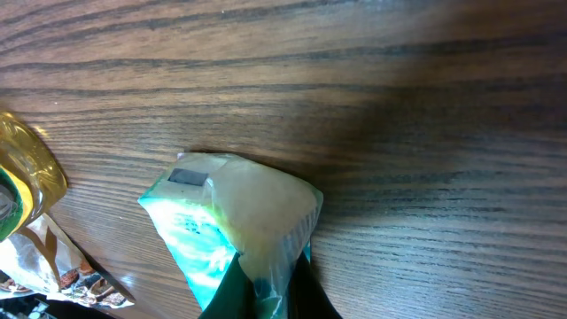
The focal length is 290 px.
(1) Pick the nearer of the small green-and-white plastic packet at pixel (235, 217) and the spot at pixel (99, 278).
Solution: the small green-and-white plastic packet at pixel (235, 217)
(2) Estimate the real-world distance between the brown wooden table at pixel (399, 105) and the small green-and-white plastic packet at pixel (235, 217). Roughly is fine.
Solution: 5 cm
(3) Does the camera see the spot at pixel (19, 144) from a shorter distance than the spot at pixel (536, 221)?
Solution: no
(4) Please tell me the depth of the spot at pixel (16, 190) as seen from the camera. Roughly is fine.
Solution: 13 cm
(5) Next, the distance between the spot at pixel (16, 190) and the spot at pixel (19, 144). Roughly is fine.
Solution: 2 cm
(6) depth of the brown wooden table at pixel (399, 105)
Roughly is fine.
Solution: 6 cm
